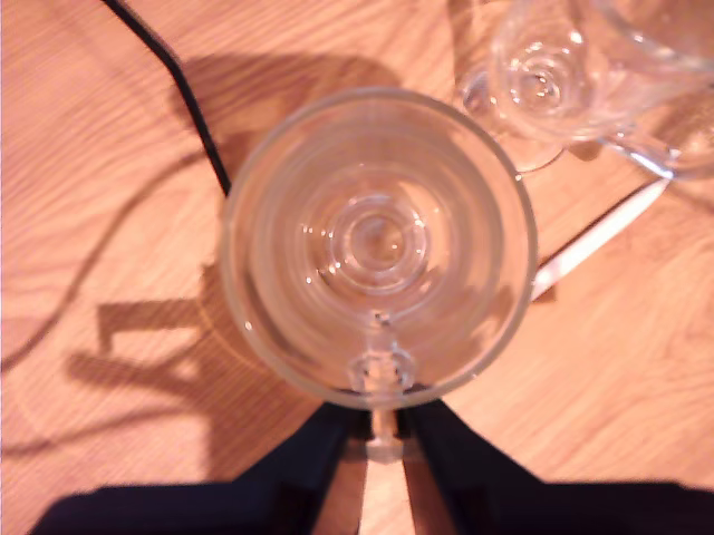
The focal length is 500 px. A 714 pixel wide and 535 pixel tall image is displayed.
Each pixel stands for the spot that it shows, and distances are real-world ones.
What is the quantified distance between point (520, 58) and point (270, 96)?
0.367 ft

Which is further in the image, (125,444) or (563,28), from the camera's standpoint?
(563,28)

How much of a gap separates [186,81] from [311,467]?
0.185 metres

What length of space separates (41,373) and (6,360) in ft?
0.049

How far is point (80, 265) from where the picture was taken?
0.672 feet

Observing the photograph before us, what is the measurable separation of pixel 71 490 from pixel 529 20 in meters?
0.276

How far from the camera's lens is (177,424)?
20.4 cm

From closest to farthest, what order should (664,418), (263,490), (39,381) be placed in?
(263,490), (39,381), (664,418)

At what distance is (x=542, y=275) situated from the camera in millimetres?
219

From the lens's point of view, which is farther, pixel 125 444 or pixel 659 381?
pixel 659 381

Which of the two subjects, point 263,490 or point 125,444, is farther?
point 125,444

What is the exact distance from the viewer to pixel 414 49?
22.3 centimetres

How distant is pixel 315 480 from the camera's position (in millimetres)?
80

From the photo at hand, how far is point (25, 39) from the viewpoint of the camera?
8.22 inches

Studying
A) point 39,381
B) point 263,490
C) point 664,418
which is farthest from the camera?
point 664,418

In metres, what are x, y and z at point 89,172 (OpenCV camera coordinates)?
(-0.114, -0.043, 0.207)

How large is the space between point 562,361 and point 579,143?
9.7 centimetres

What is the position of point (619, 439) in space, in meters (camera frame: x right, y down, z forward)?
(0.108, 0.070, 0.220)

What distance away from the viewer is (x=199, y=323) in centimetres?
20.7

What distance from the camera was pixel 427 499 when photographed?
93 mm

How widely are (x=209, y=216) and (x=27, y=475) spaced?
0.406 feet

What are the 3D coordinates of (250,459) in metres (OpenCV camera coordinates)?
(-0.048, 0.074, 0.206)

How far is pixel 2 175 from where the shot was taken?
204mm
